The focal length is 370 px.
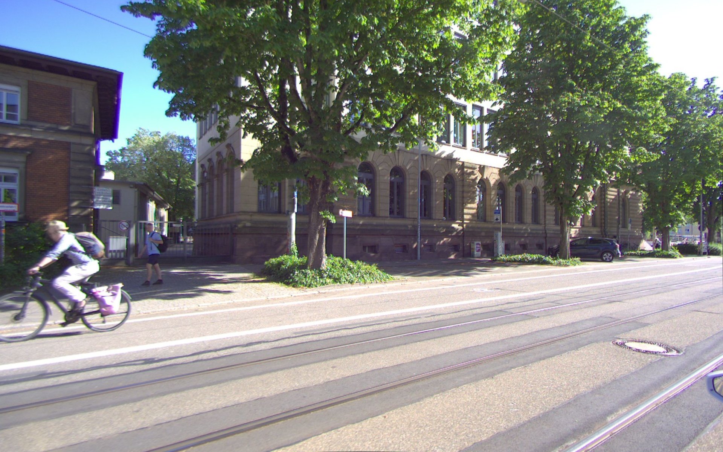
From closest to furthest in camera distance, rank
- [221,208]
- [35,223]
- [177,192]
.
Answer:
[35,223]
[221,208]
[177,192]

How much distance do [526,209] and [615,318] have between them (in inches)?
953

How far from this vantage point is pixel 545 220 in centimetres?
3086

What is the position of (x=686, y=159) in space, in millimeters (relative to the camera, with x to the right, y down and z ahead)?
(23495, -4862, 27022)

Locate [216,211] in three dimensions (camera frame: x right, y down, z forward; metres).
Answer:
(-8.51, -0.98, 21.35)

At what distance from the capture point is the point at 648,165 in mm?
28371

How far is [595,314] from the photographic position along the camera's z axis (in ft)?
23.5

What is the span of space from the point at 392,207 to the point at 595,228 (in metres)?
25.2

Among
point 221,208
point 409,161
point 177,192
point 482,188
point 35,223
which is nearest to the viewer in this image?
point 35,223

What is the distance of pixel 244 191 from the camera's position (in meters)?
17.5

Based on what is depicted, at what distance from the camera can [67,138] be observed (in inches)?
542

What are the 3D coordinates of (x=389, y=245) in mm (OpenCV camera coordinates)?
(1421, 936, 21258)

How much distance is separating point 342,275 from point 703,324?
8693 millimetres

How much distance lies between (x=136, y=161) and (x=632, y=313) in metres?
62.7

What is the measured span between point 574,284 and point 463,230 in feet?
42.7

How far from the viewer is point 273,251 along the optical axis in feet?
59.3

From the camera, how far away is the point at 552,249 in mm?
25972

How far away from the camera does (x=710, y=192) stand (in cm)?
3723

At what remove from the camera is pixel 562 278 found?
43.9 feet

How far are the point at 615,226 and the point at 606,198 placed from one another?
110 inches

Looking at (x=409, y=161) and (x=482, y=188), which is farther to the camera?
(x=482, y=188)

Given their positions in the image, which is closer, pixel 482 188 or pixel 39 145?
pixel 39 145
